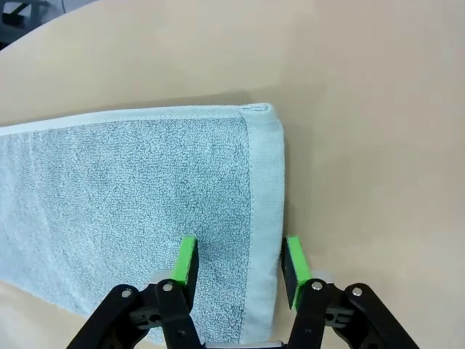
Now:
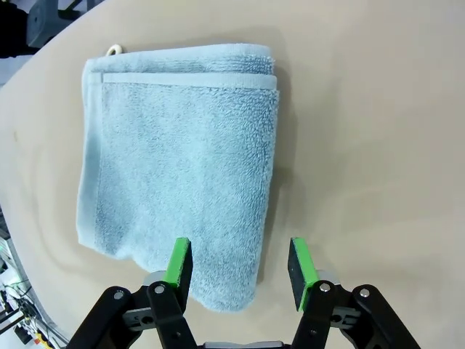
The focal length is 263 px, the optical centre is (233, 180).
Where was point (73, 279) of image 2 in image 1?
[0, 307]
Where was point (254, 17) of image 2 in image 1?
[139, 81]
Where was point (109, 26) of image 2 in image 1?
[19, 70]
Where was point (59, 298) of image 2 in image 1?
out of view
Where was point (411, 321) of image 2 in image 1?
out of view
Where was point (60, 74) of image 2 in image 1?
out of view
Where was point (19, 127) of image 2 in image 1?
out of view
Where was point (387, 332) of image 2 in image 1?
on the gripper
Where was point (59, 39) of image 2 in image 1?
out of view
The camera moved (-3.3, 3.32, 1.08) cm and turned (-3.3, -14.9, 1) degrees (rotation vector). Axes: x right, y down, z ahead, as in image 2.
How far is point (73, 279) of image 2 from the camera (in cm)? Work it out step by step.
Same point in image 1: (0, 307)
Lens distortion: too large to triangulate
Depth by eye ≈ 36.5 cm
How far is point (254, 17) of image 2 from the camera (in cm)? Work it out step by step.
Same point in image 1: (139, 81)
Lens distortion: too large to triangulate
Depth by eye ≈ 14.4 cm
